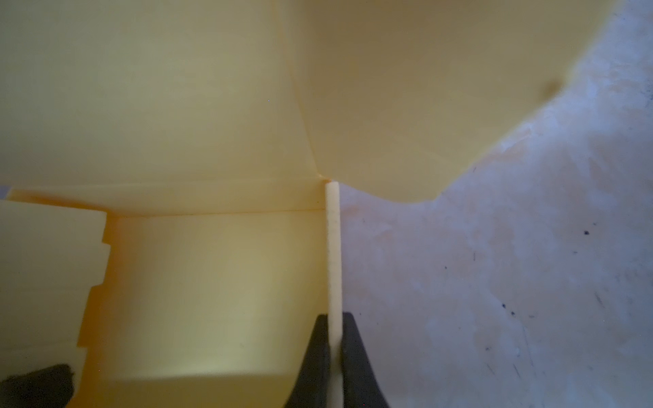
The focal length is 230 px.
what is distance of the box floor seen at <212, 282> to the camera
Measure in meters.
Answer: Roughly 0.124 meters from the viewpoint.
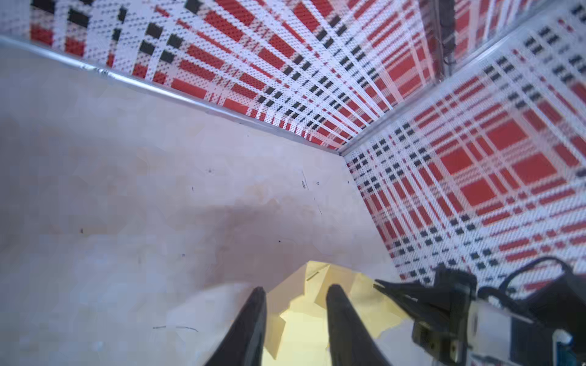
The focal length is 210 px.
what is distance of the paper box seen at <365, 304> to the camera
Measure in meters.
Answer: Roughly 0.249 meters from the viewpoint.
